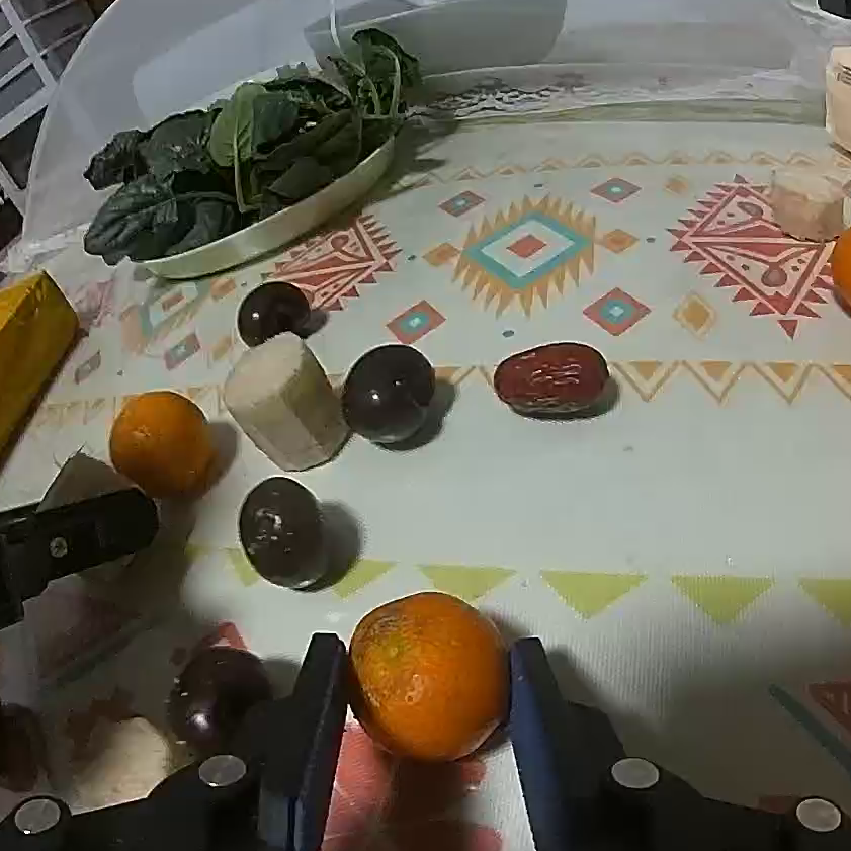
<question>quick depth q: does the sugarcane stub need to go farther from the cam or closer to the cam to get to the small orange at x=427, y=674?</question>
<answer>closer</answer>
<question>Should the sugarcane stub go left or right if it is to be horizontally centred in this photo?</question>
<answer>left</answer>
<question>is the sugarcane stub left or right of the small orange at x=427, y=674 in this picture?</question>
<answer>right</answer>
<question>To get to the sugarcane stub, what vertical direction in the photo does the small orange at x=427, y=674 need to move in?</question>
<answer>up</answer>
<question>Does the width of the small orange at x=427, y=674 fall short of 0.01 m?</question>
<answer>no</answer>
